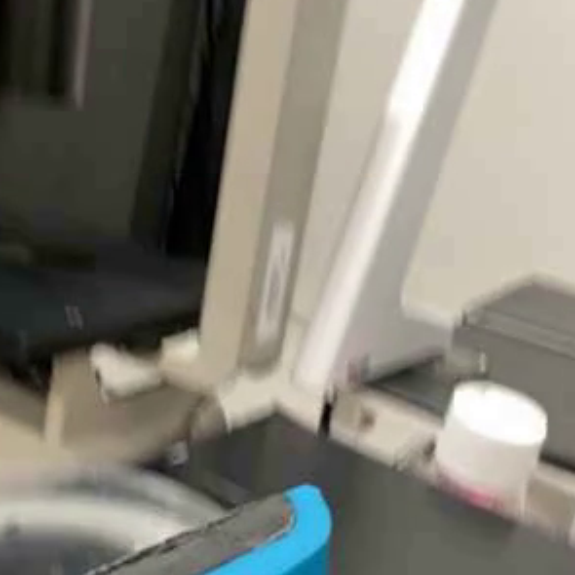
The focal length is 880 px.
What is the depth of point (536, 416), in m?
0.368
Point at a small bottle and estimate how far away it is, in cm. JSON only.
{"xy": [490, 443], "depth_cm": 34.7}
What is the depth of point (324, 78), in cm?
39.1
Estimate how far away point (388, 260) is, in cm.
42.6
